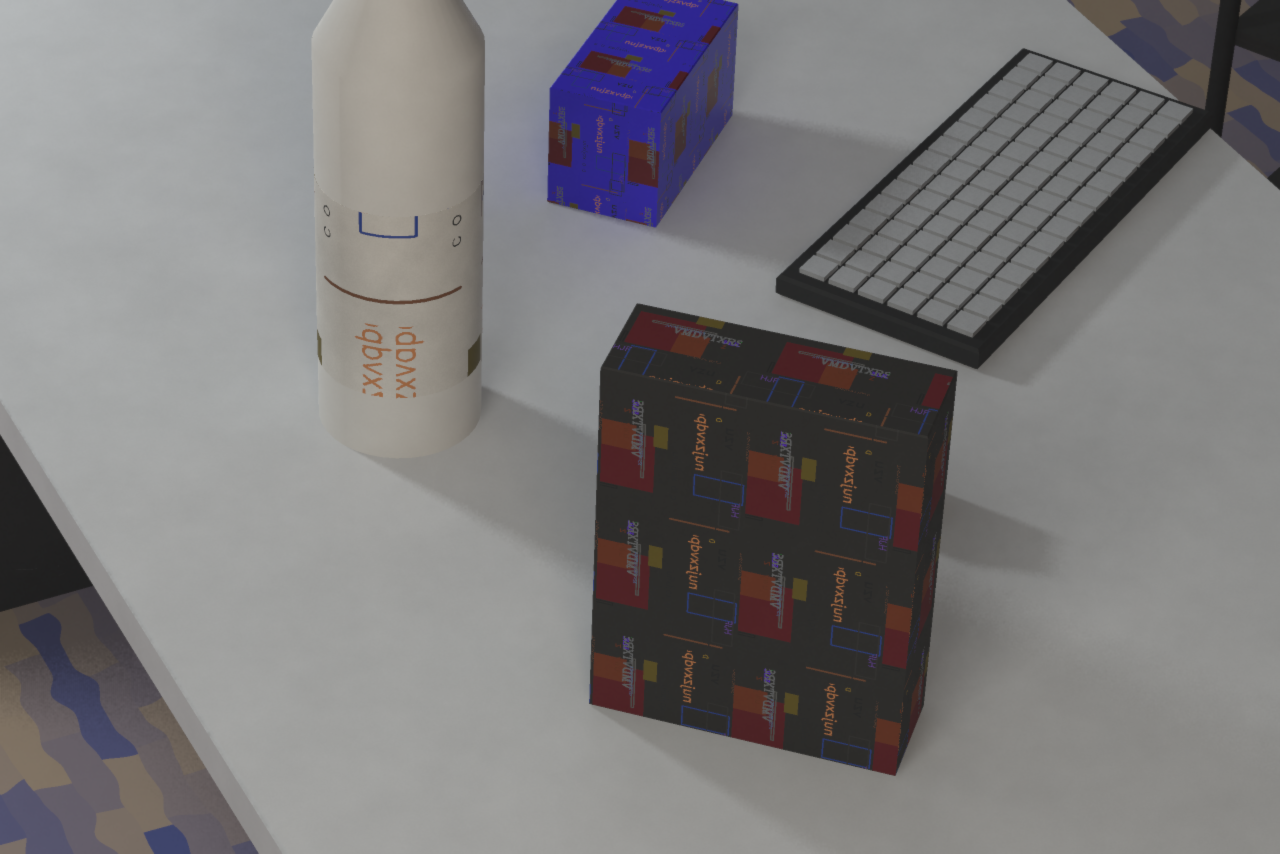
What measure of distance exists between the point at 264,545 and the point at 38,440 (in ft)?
0.50

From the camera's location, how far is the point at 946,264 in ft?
7.29

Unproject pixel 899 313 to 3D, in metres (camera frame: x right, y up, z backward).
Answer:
(0.145, 0.063, -2.188)

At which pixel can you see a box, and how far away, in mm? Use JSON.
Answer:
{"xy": [641, 106], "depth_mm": 2229}

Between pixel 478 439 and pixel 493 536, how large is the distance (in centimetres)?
8.4

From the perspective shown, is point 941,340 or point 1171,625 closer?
point 1171,625

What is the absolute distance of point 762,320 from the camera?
220.2 centimetres

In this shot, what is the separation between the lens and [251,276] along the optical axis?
2.22 m

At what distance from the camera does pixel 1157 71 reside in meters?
3.84

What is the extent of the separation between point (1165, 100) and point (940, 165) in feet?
0.54

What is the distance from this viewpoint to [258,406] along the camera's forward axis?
212.3 cm

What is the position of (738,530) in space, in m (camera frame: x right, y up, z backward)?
(0.046, -0.049, -1.842)

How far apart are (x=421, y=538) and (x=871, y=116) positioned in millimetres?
491

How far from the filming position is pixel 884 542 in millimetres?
1819

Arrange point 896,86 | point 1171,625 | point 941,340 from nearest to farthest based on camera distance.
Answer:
point 1171,625 → point 941,340 → point 896,86

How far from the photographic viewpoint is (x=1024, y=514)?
6.789 feet

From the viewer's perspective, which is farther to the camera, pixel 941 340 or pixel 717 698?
pixel 941 340

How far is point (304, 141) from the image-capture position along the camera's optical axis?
2334mm
